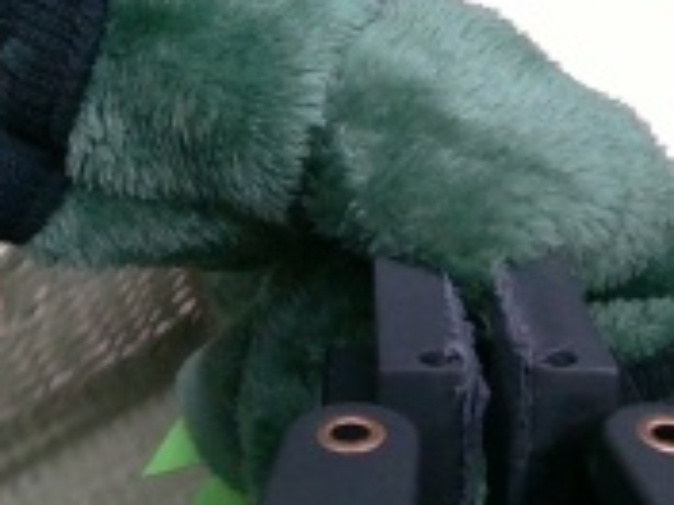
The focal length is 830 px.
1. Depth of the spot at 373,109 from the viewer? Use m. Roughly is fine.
0.11
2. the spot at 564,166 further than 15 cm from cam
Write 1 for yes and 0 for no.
0
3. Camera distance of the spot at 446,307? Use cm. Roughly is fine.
9
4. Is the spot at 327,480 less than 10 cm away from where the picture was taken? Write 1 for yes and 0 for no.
1
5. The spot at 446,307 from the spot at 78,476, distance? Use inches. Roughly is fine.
14
